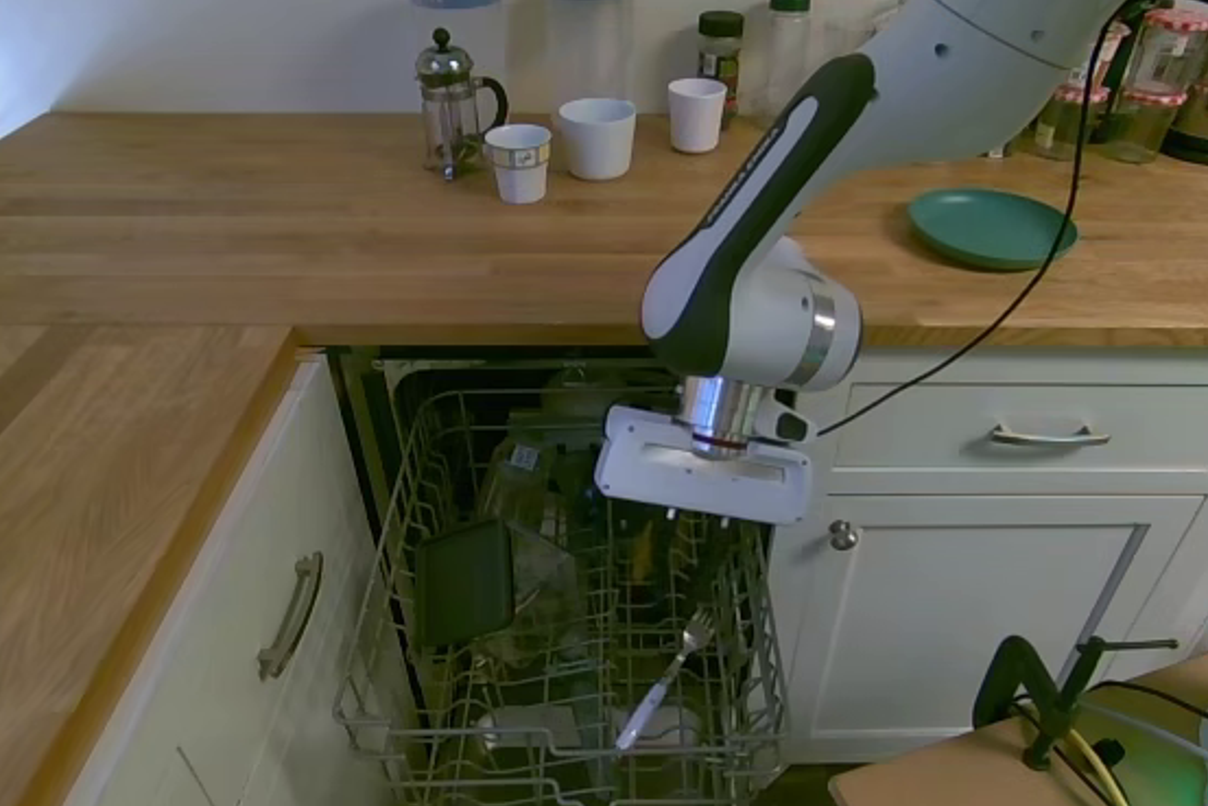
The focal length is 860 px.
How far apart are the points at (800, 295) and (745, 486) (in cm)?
20.7
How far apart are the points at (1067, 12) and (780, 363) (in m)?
0.284
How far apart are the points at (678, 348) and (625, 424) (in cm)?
14.4
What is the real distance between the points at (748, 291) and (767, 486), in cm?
23.6
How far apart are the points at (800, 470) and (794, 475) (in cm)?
0.7
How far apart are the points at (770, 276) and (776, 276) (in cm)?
0.7
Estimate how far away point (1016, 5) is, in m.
0.501
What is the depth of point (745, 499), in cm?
79.2
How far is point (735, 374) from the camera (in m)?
0.661
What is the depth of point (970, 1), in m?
0.512
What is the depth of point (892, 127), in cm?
54.5
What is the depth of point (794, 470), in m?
0.794
